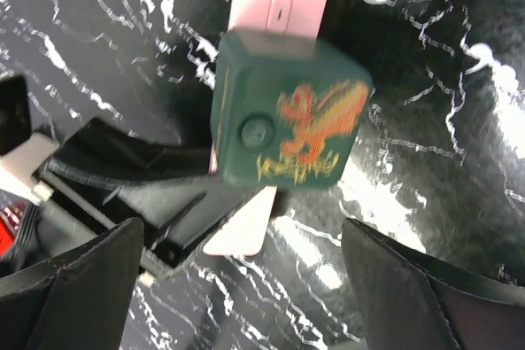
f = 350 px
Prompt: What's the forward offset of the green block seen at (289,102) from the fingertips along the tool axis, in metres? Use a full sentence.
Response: Along the gripper's pointing direction, the green block seen at (289,102) lies ahead of the fingertips by 0.026 metres.

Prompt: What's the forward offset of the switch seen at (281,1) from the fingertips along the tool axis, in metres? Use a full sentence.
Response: Along the gripper's pointing direction, the switch seen at (281,1) lies ahead of the fingertips by 0.089 metres.

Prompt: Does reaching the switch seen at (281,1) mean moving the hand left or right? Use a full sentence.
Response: To line up with the switch seen at (281,1), the gripper must shift right.

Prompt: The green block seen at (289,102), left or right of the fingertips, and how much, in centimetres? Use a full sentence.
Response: To be in line with the green block seen at (289,102), the fingertips should slide 1.9 centimetres to the right.

